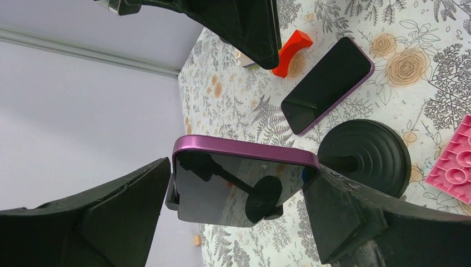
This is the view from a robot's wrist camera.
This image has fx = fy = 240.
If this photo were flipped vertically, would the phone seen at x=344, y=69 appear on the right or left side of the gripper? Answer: right
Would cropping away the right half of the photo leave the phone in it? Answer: no
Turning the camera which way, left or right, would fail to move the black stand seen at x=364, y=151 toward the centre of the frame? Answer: left
